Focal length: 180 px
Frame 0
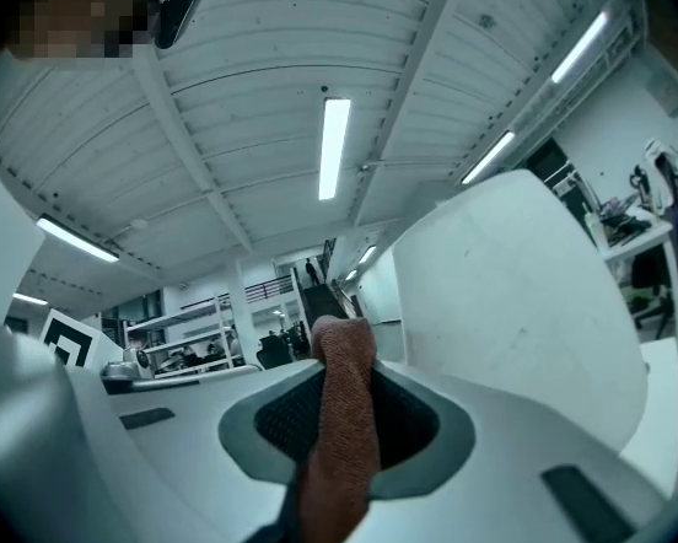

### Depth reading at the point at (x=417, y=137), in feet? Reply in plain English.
The point at (x=417, y=137) lies at roughly 6.7ft from the camera.

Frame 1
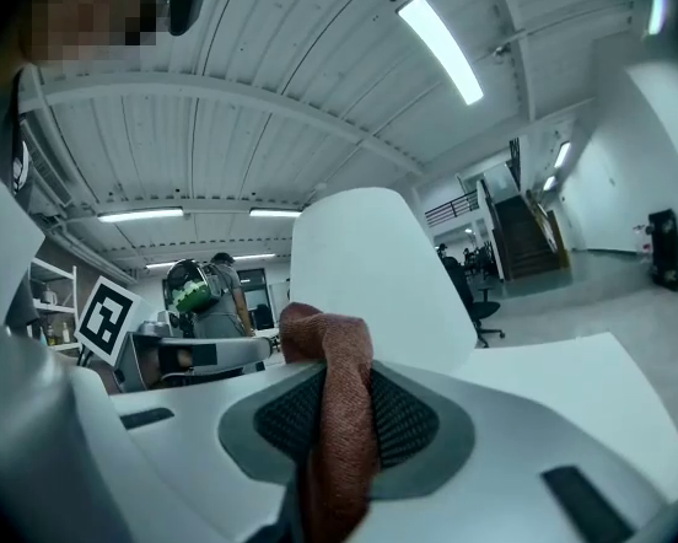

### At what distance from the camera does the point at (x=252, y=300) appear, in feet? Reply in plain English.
The camera is separated from the point at (x=252, y=300) by 18.4ft.

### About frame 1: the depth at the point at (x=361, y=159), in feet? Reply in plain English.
The z-distance from the camera to the point at (x=361, y=159) is 8.5ft.

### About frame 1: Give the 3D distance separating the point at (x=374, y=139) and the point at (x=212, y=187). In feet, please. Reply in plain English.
The actual distance between the point at (x=374, y=139) and the point at (x=212, y=187) is close to 7.9ft.

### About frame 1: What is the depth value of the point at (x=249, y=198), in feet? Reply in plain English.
The distance from the camera to the point at (x=249, y=198) is 9.6ft.

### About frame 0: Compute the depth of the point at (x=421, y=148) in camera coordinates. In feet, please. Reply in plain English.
The camera is separated from the point at (x=421, y=148) by 7.3ft.

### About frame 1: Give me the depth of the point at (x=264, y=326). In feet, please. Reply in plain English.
Seen from the camera, the point at (x=264, y=326) lies at a depth of 14.5ft.

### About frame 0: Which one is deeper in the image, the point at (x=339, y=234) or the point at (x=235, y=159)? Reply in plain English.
Of the point at (x=235, y=159) and the point at (x=339, y=234), the more remote from the camera is the point at (x=339, y=234).

